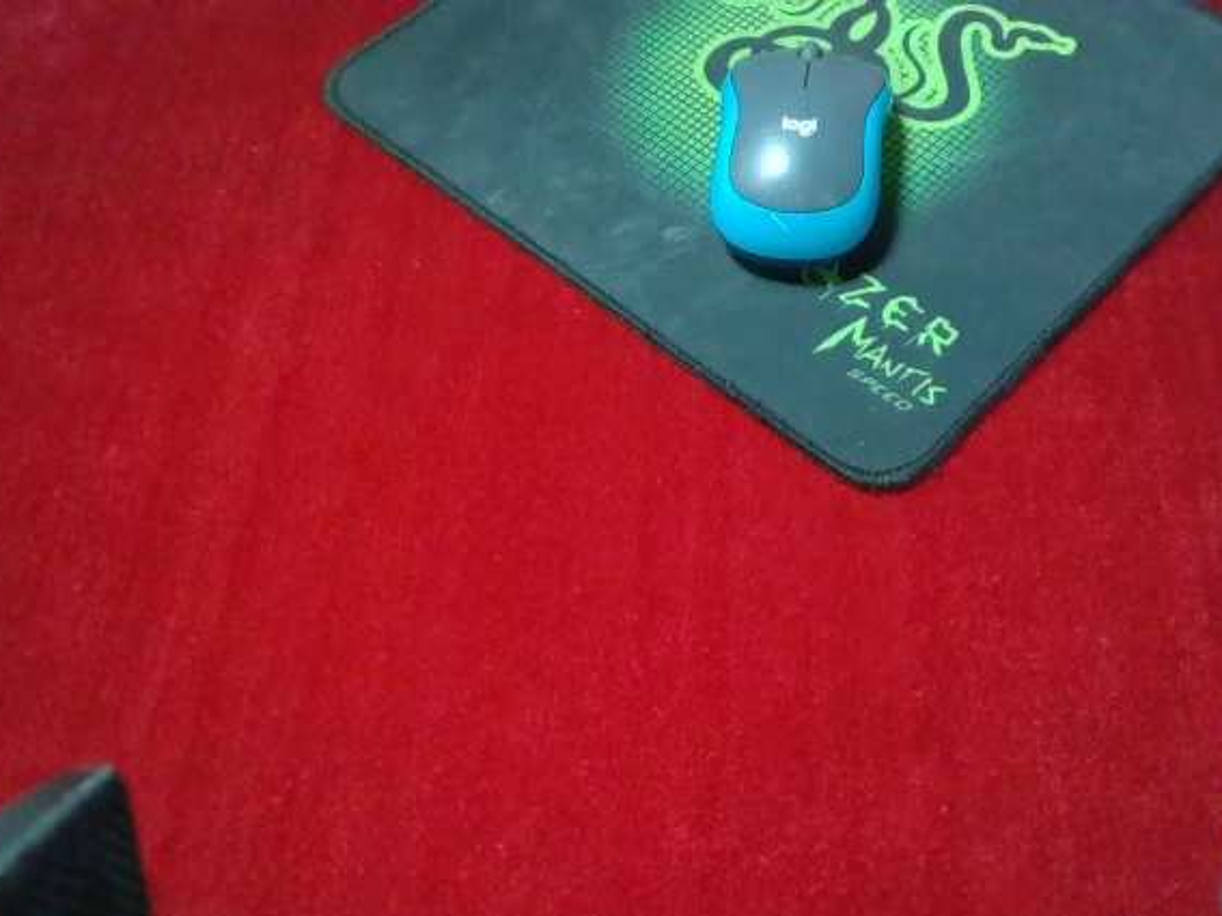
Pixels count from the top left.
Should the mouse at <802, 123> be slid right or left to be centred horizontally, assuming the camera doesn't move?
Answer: left
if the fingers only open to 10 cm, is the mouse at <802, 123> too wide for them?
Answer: No.
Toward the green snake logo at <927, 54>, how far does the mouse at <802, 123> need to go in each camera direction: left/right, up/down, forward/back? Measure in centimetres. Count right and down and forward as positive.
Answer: (5.4, -4.5, 6.5)
